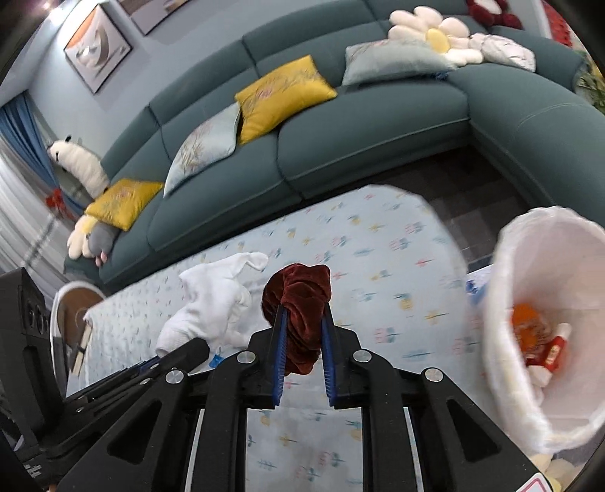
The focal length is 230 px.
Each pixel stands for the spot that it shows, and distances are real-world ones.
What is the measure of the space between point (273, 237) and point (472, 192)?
83.5cm

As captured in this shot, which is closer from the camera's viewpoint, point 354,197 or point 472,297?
point 472,297

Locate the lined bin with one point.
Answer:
(511, 265)

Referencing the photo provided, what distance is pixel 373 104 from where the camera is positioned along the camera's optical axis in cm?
61.1

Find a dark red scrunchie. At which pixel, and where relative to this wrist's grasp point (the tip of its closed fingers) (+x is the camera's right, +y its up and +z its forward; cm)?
[299,302], offset (-0.3, 1.2, -1.1)

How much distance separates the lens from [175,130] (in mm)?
1098

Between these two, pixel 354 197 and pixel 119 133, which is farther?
pixel 119 133

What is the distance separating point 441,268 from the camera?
0.706 feet

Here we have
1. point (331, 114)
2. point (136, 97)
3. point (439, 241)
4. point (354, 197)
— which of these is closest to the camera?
point (439, 241)

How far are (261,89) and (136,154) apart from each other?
3.356 feet

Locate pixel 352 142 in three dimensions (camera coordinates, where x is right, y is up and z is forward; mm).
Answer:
(145, 337, 639)

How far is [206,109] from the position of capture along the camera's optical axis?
1.031 meters

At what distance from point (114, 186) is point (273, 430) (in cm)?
160.0

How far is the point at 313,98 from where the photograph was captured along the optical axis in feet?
2.367

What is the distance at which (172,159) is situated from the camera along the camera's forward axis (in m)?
1.175

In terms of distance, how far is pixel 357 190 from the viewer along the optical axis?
34.4 cm

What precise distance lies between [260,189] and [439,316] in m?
0.680

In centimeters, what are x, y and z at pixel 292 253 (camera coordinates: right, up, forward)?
(-1.5, 0.2, 32.6)

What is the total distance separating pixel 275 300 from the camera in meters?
0.148
